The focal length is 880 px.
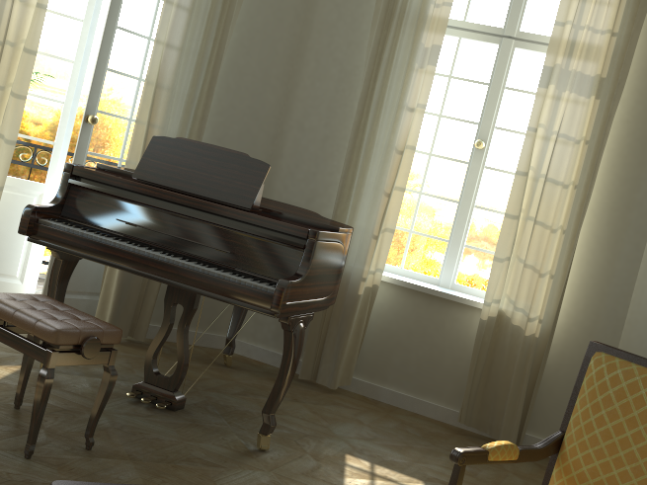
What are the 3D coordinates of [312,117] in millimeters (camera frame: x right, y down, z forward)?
(-78, -910, 6349)

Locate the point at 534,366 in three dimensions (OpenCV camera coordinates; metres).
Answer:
(1.36, 0.80, 5.63)

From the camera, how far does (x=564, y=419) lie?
9.82 feet

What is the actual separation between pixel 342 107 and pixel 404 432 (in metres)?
2.33

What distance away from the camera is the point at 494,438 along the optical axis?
226 inches

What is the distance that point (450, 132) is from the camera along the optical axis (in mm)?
6321

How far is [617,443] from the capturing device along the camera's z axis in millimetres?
2794

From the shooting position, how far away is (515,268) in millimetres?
5739

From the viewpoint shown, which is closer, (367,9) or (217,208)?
(217,208)

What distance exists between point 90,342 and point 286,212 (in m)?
1.39

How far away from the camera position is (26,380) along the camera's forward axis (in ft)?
13.7

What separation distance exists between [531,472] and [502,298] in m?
1.15

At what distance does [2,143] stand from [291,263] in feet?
7.82

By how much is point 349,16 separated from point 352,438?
3005 millimetres

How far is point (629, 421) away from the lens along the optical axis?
2.78 metres

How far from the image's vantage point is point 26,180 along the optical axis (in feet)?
20.0

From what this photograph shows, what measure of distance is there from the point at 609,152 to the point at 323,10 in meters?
2.27

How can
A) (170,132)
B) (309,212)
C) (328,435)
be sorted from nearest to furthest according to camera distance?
(328,435) → (309,212) → (170,132)

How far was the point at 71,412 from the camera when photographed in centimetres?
433

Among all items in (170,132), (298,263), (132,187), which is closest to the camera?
(298,263)

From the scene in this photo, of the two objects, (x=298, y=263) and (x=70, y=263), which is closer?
(x=298, y=263)

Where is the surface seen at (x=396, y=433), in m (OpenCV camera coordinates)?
(0.45, 1.17, 5.39)

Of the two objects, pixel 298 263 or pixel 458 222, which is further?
pixel 458 222
